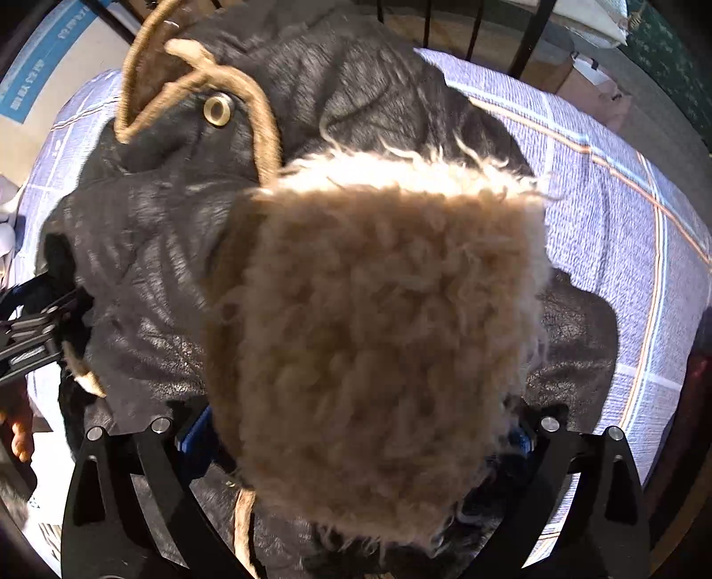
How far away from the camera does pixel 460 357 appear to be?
72 millimetres

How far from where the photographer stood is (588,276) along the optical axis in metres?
0.12

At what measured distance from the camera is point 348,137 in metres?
0.11

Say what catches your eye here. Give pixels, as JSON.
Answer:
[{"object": "cardboard box", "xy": [592, 84]}]
